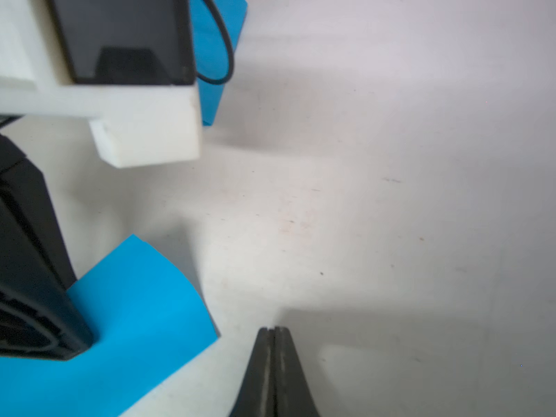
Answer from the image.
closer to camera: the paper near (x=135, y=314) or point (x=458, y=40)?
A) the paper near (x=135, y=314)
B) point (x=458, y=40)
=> A)
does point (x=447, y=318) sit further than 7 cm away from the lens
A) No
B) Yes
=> B)
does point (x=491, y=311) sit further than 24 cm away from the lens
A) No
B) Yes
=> A)
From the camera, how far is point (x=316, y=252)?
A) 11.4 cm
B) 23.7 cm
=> A)
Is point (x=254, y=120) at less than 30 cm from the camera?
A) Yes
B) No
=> A)
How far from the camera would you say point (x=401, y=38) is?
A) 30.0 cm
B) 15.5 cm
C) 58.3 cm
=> B)
